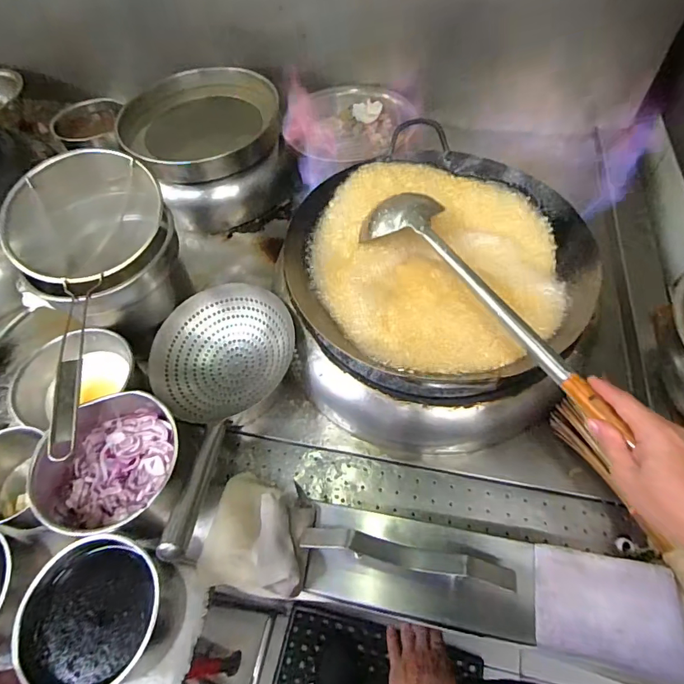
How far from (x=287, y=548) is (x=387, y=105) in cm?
91.6

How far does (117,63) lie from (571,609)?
162.6 centimetres

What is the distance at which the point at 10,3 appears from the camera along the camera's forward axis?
1144mm

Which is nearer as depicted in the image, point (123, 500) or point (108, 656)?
point (108, 656)

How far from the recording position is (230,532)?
0.585 meters

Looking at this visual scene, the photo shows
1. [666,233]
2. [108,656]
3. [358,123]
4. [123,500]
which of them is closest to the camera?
[108,656]

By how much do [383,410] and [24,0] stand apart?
4.658ft

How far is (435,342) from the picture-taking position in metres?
0.587

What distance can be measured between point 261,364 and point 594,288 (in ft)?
1.679

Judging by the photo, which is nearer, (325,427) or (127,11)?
(325,427)

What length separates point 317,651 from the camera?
1247mm

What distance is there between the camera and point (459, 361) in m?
0.571

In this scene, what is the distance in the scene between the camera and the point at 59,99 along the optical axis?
4.105ft

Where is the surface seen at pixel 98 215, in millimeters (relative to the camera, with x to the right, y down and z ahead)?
(-397, -206, 716)

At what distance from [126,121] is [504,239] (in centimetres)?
79.9

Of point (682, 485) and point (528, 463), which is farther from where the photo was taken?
point (528, 463)

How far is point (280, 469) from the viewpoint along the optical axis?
27.06 inches

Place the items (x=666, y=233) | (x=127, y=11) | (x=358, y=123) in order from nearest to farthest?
1. (x=666, y=233)
2. (x=358, y=123)
3. (x=127, y=11)

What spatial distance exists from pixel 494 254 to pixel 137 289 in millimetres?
557

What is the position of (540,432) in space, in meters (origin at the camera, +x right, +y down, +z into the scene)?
(0.304, 0.138, 0.686)

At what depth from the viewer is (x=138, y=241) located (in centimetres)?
69.8

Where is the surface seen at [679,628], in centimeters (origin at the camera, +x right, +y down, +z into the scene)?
(36.1, 30.6, 48.6)

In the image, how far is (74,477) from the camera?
61.1 cm
